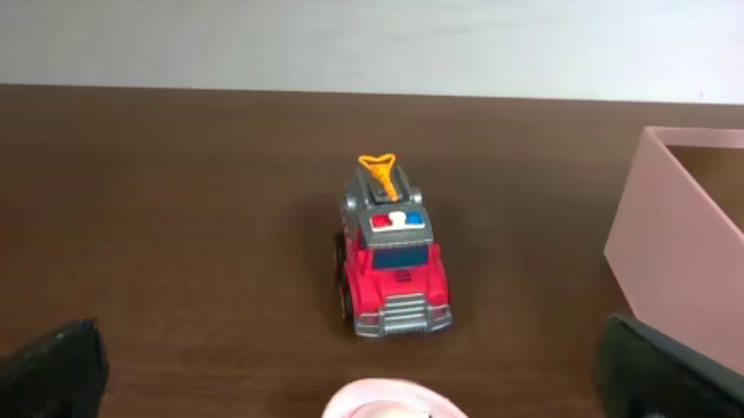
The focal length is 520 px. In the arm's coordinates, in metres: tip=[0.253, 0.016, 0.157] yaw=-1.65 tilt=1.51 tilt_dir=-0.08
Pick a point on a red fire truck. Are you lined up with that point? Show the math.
Red fire truck: pixel (389, 268)
Going straight down, the gripper lands: below the picture
Gap right in the picture: about 0.021 m
Gap up in the picture: about 0.161 m
Picture right, in the arm's axes = (cos(yaw), sin(yaw)) = (cos(-1.65), sin(-1.65)) = (-0.079, -0.997)
Picture up, in the arm's axes = (-sin(yaw), cos(yaw)) = (0.997, -0.079)
Move = gap right * picture right + gap up * picture up = 0.021 * (-0.079, -0.997) + 0.161 * (0.997, -0.079) = (0.159, -0.034) m
Target = tip + move = (0.253, 0.016) + (0.159, -0.034) = (0.412, -0.018) m
Distance to move = sqrt(0.159^2 + (-0.034)^2) = 0.163 m
Lined up (within 0.02 m)? 0.163 >= 0.02, so no
